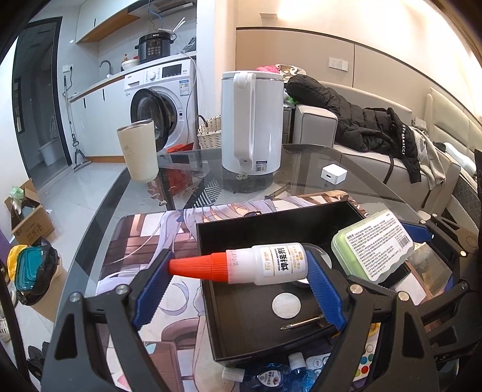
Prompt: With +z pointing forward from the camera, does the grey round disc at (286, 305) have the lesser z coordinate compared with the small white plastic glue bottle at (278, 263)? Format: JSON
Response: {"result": "no"}

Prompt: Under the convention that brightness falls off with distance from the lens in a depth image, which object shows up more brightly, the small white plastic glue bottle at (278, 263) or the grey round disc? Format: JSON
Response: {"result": "the small white plastic glue bottle"}

